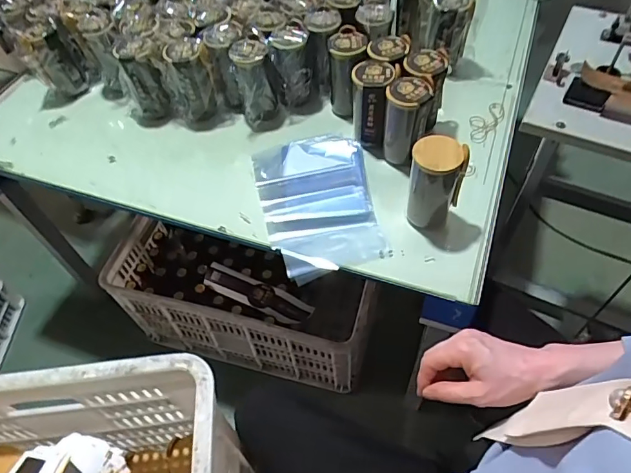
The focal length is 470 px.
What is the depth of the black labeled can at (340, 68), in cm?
89.0
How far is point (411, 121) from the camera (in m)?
0.772
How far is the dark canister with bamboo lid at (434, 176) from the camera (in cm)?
70.3
